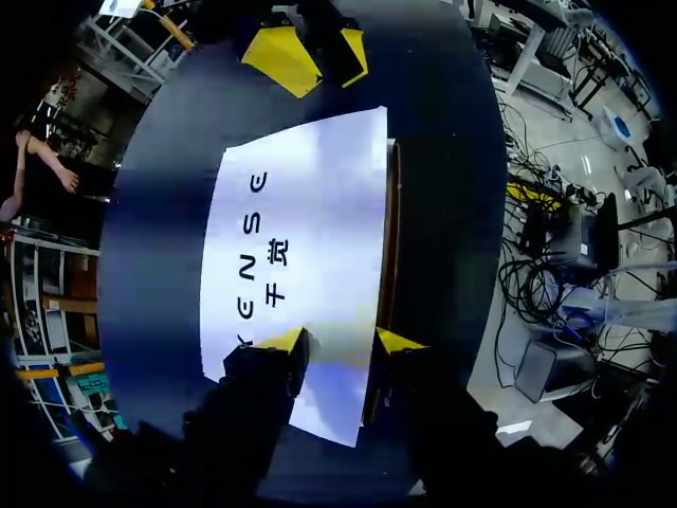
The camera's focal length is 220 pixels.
Give me the depth of the spot at pixel column 455, row 79. Answer in mm. Just the number. -> 171
i need the depth for the spot at pixel column 322, row 393
Answer in mm. Just the number. -> 101
How far off is the spot at pixel column 366, row 324 from whoever took this picture, in mm? Just the number. -> 97
distance the spot at pixel column 382, row 197 and the spot at pixel column 455, row 79
Answer in mm. Just the number. -> 208
Tell me the distance from the camera to the spot at pixel column 351, row 418. Answer in mm. Just the number. -> 95
Can you tell how far the spot at pixel column 382, row 197 is from the camera, in mm? Just the number. -> 102
